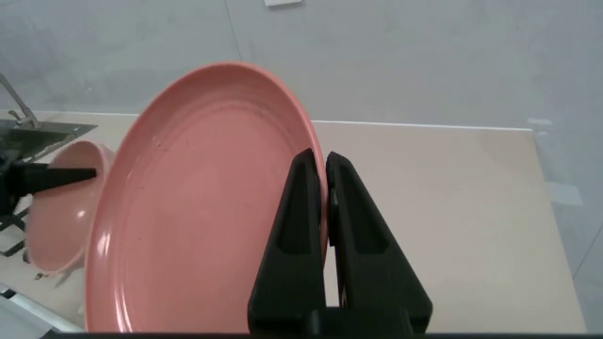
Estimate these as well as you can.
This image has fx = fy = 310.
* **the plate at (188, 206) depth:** 17.3 cm
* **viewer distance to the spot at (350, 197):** 9.5 cm
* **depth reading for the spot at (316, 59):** 67.7 cm
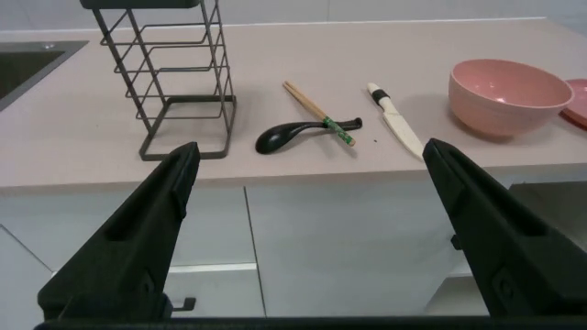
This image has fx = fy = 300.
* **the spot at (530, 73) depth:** 45.1 cm
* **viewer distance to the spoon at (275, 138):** 41.0 cm
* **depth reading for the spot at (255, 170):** 39.2 cm
